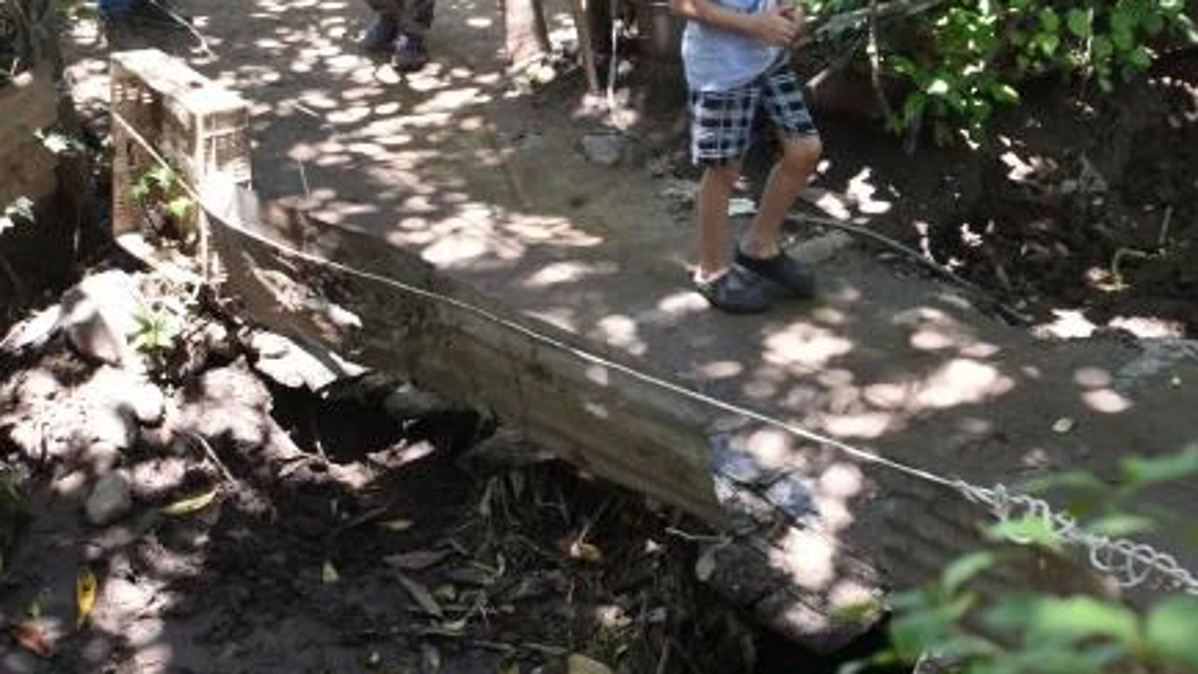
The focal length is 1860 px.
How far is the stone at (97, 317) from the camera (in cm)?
560.2
